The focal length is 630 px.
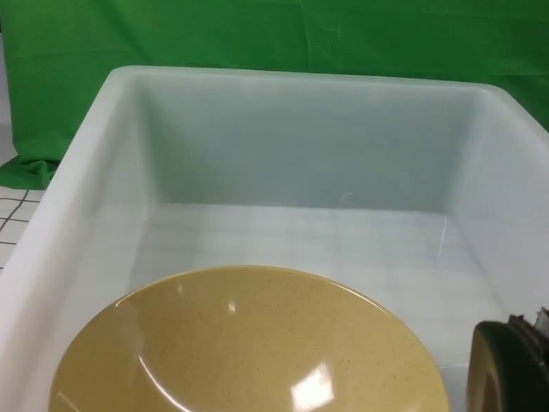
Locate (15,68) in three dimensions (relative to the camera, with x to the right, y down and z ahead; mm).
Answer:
(-280, -149, 693)

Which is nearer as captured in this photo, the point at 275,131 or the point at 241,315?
the point at 241,315

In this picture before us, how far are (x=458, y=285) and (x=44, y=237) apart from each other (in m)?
0.390

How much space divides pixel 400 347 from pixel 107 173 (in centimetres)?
26.6

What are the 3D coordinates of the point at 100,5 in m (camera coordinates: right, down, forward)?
(-0.178, -0.206, 0.656)

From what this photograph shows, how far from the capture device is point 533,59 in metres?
0.669

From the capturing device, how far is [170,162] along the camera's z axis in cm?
68.9

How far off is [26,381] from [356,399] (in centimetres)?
20.3

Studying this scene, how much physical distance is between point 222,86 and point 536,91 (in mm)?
342

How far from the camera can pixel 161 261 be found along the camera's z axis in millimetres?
612

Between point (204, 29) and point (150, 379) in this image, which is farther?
point (204, 29)

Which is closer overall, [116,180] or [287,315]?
[287,315]

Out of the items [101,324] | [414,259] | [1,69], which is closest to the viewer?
[101,324]

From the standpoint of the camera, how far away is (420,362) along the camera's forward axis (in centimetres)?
39.4

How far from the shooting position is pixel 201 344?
43.8 centimetres

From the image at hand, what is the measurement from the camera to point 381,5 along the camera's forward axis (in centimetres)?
64.6

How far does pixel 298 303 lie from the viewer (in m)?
0.457

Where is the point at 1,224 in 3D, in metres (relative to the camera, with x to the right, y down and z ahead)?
(-0.281, 0.019, 0.658)

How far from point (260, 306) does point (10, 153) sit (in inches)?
19.23

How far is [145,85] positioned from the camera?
64.6 cm

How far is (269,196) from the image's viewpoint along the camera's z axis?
71.3 centimetres

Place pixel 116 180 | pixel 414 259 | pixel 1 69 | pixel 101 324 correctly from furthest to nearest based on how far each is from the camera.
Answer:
pixel 1 69, pixel 414 259, pixel 116 180, pixel 101 324

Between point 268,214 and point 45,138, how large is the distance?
0.273 m
